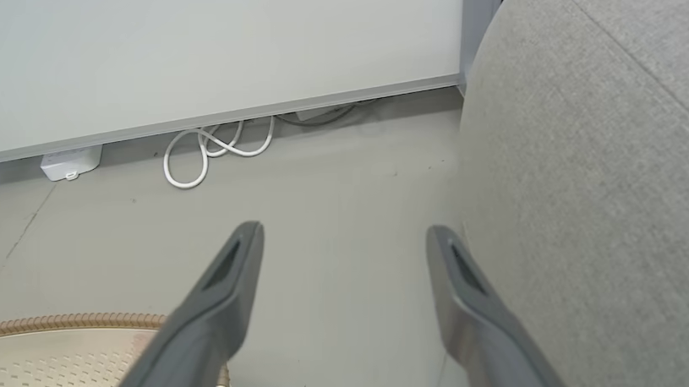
So is the surface at 368,211 further from the camera than 900 millimeters, would you say? no
So is the surface at 145,94 further from the camera than 300 millimeters, would you say? yes
So is the surface at 590,253 further from the camera than 400 millimeters, would you say? no
